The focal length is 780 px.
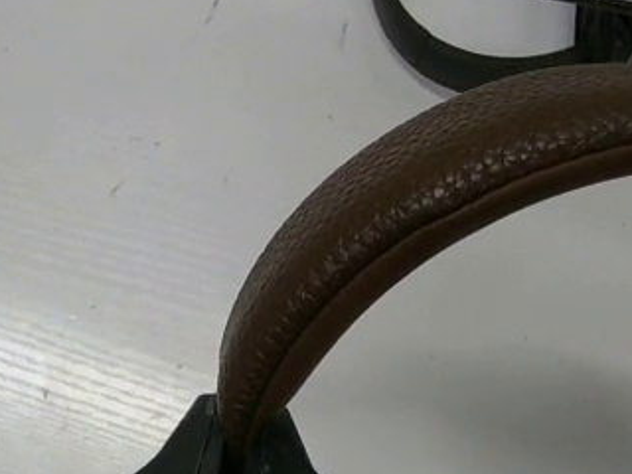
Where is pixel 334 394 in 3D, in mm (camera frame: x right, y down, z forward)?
(8, 69, 335)

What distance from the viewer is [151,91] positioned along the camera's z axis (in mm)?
371

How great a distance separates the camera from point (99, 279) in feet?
1.12

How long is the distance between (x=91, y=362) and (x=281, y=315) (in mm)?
243

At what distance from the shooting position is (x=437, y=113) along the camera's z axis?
0.11 m

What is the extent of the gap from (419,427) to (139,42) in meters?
0.22

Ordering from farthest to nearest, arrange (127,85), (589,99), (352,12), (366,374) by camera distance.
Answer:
(352,12) > (127,85) > (366,374) > (589,99)

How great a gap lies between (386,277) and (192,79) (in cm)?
29.0

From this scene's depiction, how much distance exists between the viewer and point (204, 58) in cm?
37.9

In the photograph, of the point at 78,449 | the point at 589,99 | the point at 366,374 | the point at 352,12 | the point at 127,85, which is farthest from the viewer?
the point at 352,12

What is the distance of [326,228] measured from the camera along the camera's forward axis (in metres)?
0.11

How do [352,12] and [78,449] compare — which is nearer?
[78,449]

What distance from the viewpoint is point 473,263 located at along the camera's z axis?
14.18 inches

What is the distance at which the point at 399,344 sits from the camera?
345mm

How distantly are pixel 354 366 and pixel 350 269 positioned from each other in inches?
9.48

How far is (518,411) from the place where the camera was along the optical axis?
1.117ft

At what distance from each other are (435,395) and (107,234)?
16.3 cm

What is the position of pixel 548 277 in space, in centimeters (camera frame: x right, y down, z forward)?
(10.6, 1.9, 36.2)

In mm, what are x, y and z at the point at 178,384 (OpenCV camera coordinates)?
(-60, 64, 329)

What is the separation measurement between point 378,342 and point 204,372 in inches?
3.06

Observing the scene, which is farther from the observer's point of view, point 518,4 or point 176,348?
point 518,4

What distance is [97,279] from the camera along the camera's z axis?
340 mm

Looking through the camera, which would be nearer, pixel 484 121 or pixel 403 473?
pixel 484 121
